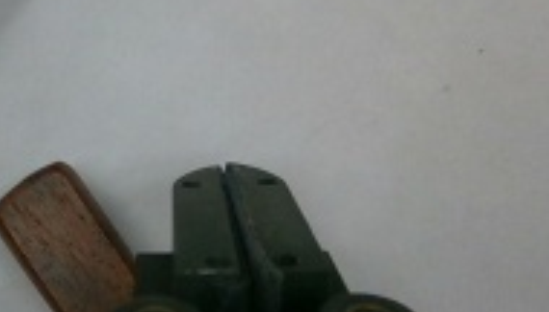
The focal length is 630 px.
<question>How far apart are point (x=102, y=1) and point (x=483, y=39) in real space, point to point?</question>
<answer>~73 mm</answer>
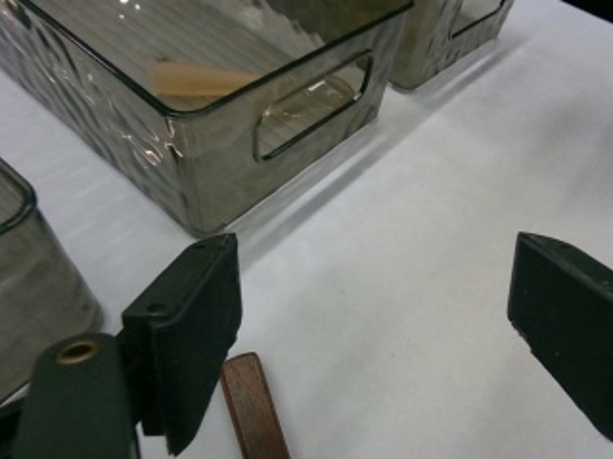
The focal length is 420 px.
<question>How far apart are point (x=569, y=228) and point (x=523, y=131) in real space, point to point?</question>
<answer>~86 mm</answer>
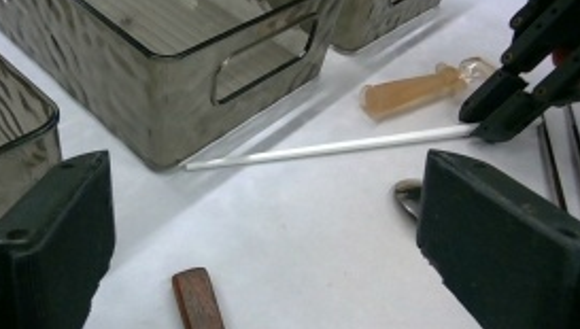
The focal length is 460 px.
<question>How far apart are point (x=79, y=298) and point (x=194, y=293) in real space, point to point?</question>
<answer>~120 mm</answer>
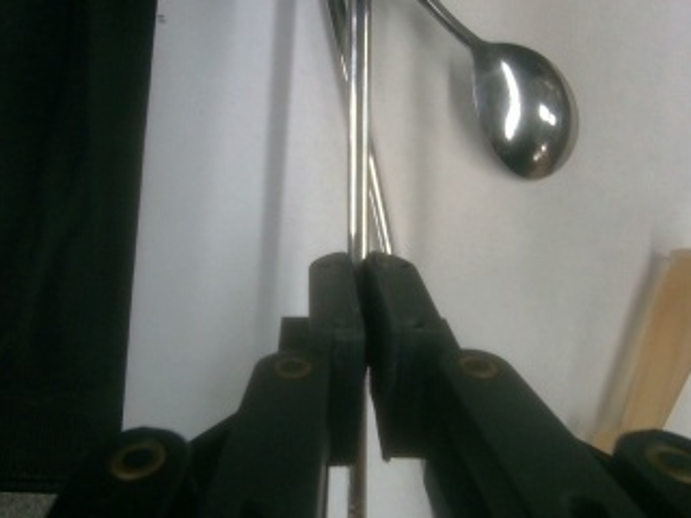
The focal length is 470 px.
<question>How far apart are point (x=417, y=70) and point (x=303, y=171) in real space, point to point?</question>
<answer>~56 mm</answer>
